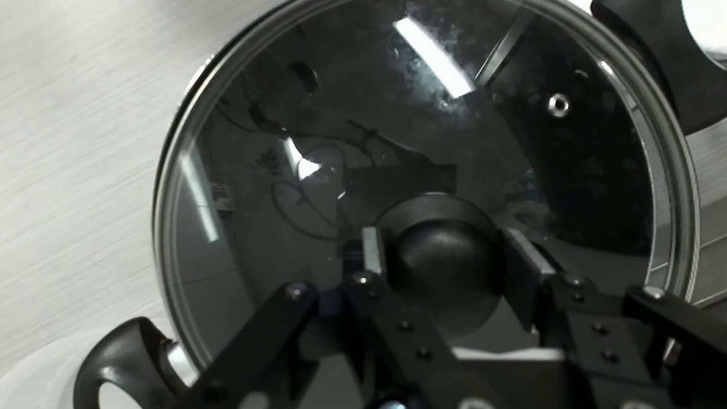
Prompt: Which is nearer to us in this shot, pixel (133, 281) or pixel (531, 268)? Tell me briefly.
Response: Pixel (133, 281) and pixel (531, 268) differ in depth, and the closer of them is pixel (531, 268).

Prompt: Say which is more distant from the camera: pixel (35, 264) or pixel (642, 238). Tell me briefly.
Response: Given pixel (35, 264) and pixel (642, 238), the farther one from the lens is pixel (35, 264).

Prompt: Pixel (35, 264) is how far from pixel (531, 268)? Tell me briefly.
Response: The segment joining pixel (531, 268) and pixel (35, 264) has a length of 356 millimeters.

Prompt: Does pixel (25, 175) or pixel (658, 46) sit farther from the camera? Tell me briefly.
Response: Comparing pixel (25, 175) with pixel (658, 46), the object at greater depth is pixel (25, 175).

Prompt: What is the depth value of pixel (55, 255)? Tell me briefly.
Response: Pixel (55, 255) has a depth from the camera of 323 millimeters.

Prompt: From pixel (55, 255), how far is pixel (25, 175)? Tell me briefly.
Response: Pixel (55, 255) and pixel (25, 175) sit about 63 millimeters from each other.

